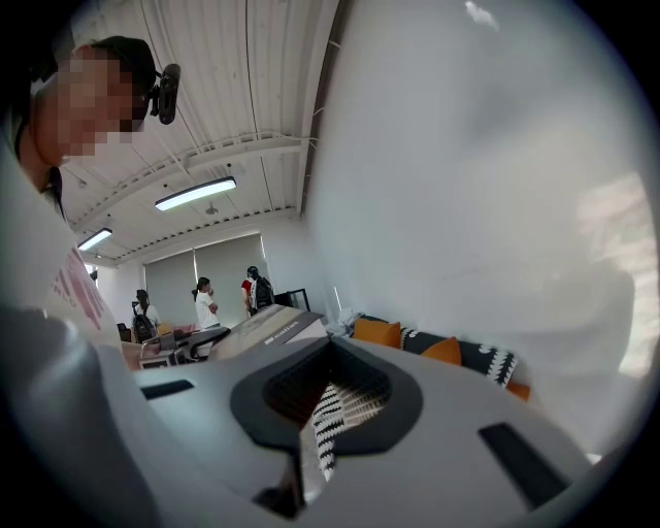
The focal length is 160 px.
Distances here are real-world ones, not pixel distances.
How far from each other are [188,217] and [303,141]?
2.65m

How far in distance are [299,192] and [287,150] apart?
0.96m

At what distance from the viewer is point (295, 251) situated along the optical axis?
325.0 cm

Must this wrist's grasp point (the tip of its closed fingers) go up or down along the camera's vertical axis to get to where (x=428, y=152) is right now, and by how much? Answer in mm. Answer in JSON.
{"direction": "up", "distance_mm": 479}

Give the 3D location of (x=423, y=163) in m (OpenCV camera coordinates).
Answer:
(0.382, -0.398, 0.520)

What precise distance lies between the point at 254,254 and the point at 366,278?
9.127 ft

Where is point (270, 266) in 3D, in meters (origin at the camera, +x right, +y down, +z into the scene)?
(-1.239, 0.128, 3.133)

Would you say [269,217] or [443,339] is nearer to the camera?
[443,339]

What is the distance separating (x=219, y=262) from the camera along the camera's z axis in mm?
3067

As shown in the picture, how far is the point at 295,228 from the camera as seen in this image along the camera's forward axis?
332.8 cm

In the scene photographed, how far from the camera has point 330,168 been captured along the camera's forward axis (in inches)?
56.89

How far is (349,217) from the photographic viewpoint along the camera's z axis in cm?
133.1

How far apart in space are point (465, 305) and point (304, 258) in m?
2.97

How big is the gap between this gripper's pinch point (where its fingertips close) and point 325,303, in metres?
3.16

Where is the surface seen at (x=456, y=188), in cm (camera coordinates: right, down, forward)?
(44.1, -25.3, 42.7)

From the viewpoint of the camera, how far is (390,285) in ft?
3.19

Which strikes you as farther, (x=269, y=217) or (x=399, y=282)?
(x=269, y=217)

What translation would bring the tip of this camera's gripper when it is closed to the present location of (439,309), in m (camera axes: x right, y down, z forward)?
(0.516, 0.176, 0.510)

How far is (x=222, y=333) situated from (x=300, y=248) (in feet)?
10.12

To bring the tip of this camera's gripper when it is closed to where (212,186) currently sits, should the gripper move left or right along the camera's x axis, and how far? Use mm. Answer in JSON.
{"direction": "left", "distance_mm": 1381}

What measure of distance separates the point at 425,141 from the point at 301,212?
312.3cm

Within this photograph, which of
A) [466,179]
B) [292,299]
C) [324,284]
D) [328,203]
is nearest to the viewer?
[466,179]

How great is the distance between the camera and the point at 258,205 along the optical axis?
2890mm

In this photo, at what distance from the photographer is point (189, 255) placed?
2.92 metres

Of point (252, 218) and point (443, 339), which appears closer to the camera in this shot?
point (443, 339)

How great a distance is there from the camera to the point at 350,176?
113.0 cm

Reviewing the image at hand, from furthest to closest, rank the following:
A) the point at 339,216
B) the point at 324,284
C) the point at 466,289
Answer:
the point at 324,284 → the point at 339,216 → the point at 466,289
